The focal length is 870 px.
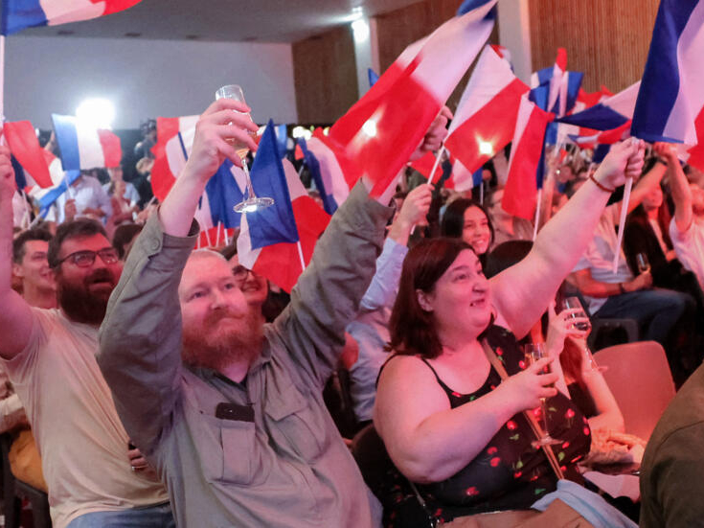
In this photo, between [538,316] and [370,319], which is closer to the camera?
[538,316]

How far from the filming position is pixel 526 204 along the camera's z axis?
4.52m

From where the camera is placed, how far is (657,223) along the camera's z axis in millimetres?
6294

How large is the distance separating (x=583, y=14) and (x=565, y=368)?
404 inches

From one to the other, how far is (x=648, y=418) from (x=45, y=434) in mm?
2100

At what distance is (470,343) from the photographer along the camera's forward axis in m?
2.53

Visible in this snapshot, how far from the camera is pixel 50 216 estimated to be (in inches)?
357

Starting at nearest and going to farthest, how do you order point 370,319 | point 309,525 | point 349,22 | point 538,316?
point 309,525 → point 538,316 → point 370,319 → point 349,22

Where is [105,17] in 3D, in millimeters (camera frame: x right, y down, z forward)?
(-3785, -3786, 13182)

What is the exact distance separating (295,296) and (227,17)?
517 inches

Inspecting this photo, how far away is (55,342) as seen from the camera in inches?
101

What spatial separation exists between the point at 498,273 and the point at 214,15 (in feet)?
39.9

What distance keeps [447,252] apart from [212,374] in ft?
2.81

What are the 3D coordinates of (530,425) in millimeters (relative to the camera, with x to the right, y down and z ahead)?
(480, 437, 2359)

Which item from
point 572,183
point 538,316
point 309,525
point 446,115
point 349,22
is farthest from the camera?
point 349,22

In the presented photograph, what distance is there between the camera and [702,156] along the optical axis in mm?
2806

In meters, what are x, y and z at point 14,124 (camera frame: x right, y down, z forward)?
(-2.22, -0.92, 5.61)

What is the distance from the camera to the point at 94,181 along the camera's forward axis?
10416mm

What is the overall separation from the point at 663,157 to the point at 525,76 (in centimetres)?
846

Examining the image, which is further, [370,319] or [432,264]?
[370,319]

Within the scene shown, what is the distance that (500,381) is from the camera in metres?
2.45

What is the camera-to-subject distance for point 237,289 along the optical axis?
7.18 ft

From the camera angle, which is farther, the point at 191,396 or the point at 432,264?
the point at 432,264
